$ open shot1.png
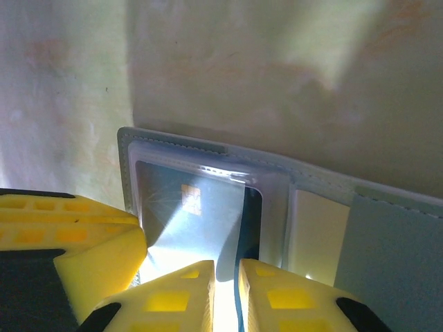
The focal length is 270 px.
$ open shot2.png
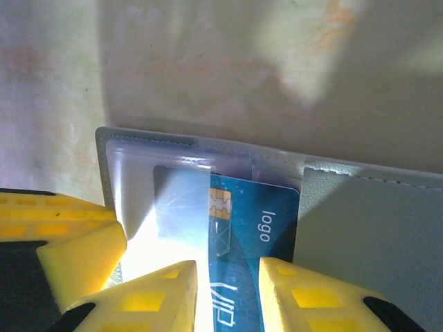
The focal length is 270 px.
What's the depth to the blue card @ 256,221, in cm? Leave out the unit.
8.9

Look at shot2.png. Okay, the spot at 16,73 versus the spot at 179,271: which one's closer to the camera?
spot at 179,271

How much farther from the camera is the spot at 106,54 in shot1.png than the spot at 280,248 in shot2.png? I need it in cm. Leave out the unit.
3.2

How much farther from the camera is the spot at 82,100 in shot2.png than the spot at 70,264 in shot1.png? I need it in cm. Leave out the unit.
5.8

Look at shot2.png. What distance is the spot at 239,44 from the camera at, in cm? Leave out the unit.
8.6

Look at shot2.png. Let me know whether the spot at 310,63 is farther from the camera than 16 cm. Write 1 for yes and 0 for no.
0

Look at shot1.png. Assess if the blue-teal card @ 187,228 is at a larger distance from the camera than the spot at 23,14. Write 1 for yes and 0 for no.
0

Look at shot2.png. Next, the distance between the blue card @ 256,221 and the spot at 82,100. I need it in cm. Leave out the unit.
11.1

